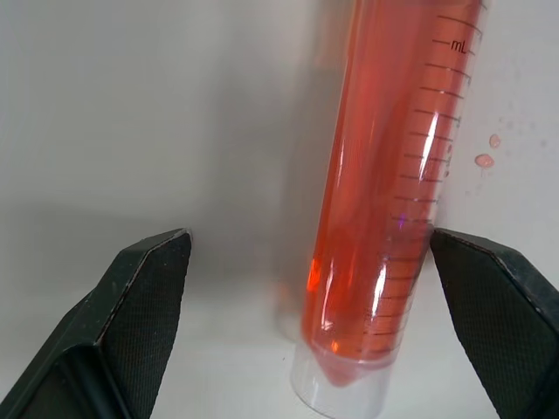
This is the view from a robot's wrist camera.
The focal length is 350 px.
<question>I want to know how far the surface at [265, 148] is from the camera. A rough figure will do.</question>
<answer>~0.10 metres.</answer>
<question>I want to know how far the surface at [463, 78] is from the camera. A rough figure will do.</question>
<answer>~0.08 metres.</answer>
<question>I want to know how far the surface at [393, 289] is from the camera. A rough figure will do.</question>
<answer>~0.09 metres.</answer>
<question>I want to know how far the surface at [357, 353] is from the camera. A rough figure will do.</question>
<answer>~0.10 metres.</answer>
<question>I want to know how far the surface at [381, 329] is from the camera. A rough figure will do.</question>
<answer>~0.10 metres.</answer>
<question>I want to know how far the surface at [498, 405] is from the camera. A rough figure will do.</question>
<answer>~0.07 metres.</answer>
